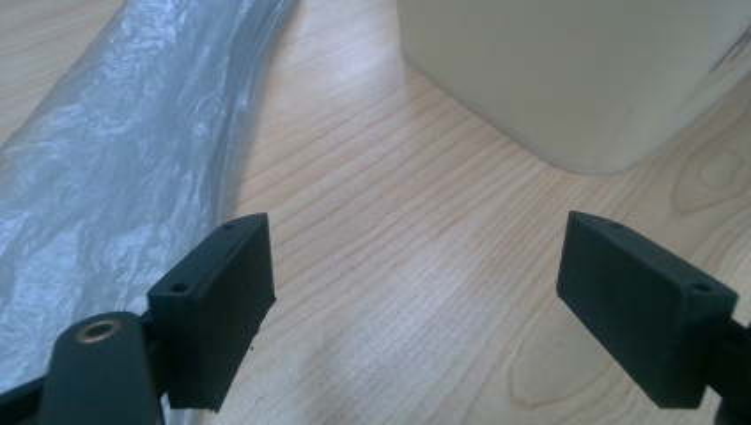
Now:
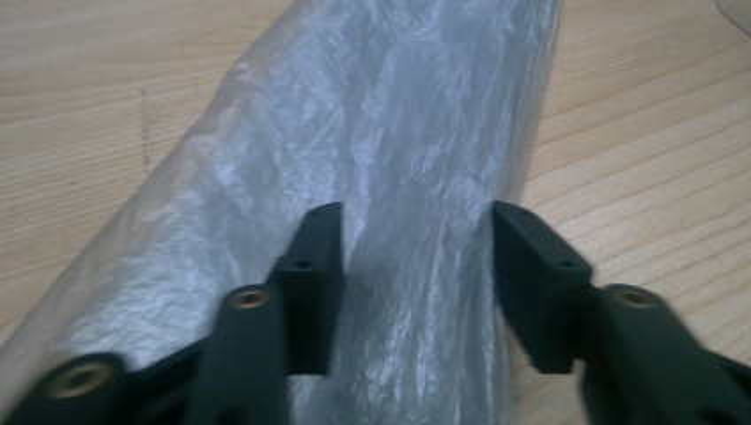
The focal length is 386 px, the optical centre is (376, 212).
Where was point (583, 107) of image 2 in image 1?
[279, 163]
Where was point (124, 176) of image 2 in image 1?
out of view
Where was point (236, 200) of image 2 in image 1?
out of view
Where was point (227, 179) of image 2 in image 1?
out of view
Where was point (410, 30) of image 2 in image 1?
[136, 131]
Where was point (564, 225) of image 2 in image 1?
hidden
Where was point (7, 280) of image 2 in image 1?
out of view
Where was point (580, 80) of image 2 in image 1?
[281, 140]
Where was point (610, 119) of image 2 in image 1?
[298, 169]
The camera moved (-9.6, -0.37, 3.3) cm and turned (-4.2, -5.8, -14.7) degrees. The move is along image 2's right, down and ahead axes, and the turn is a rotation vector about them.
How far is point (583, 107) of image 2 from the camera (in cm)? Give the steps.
In image 1: (279, 163)
Lens distortion: small
Without the rotation = (279, 163) rotated by (4.2, 5.8, 14.7) degrees = (337, 117)
Parallax in x = 337 - 583 = -246 px
Pixels from centre = 337 - 376 = -39 px
Depth = (focal length * move right - pixels from centre * move ahead) / parallax = (386 * (-9.6) - (-39) * 3.3) / (-246) = (-3705.6 - (-128.7)) / (-246) = -3576.9 / (-246) = 14.5 cm
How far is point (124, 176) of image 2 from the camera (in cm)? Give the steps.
In image 1: out of view, so can't triangulate
Depth ~ 13.1 cm
